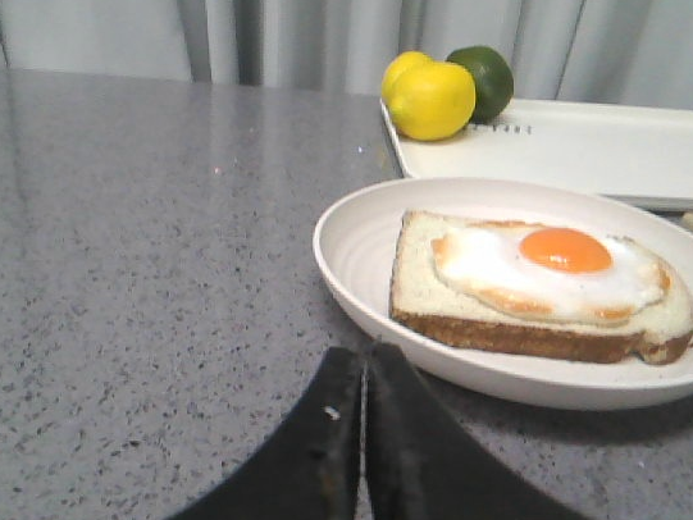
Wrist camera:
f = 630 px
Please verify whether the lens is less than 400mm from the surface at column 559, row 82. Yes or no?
no
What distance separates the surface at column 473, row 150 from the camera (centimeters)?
Around 52.1cm.
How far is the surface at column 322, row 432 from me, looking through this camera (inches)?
Estimated at 3.5in.
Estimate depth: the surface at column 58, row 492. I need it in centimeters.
Maybe 19.3cm.
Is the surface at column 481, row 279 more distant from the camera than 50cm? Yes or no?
no
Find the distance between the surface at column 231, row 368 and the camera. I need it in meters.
Estimated at 0.249m.
